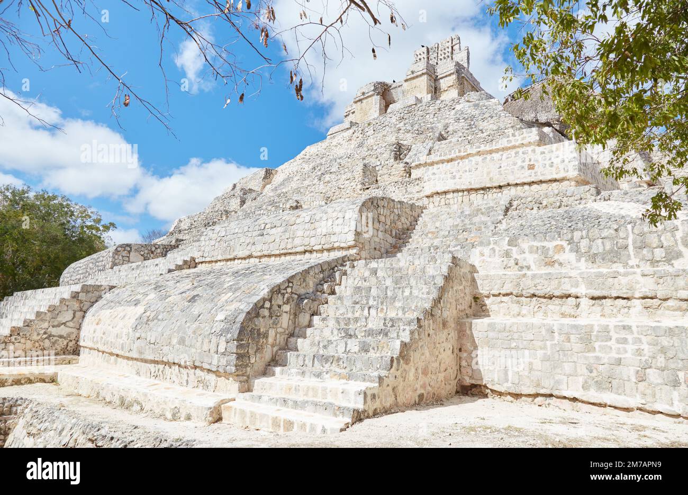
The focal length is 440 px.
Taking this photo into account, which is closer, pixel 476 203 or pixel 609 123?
pixel 609 123

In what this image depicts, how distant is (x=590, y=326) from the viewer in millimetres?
5262

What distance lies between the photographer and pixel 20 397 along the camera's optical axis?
22.7ft

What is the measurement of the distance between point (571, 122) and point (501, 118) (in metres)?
14.1

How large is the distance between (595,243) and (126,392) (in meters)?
6.75

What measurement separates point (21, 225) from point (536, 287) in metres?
18.7

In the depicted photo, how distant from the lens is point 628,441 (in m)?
3.63

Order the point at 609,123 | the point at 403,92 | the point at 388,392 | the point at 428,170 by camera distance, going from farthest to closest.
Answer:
the point at 403,92
the point at 428,170
the point at 388,392
the point at 609,123

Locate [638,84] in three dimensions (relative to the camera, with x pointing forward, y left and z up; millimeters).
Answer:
(3850, -2602, 1440)

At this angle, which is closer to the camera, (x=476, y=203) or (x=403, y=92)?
(x=476, y=203)

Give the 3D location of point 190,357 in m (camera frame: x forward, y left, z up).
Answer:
(5.77, 2.03, -1.46)

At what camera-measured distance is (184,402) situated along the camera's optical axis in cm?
508

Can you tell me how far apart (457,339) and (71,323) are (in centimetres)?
836

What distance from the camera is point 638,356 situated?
4926mm

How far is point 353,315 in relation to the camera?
6.08 meters

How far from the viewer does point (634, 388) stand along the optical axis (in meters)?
4.90

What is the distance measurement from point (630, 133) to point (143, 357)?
7.15m

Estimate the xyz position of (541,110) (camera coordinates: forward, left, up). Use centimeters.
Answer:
(1897, -858, 594)

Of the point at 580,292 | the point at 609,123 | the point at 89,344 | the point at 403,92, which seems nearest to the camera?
the point at 609,123

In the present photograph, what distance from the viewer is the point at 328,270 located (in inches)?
277

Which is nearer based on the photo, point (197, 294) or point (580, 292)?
point (580, 292)

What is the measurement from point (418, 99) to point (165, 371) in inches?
898

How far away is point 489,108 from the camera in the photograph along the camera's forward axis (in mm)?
19188
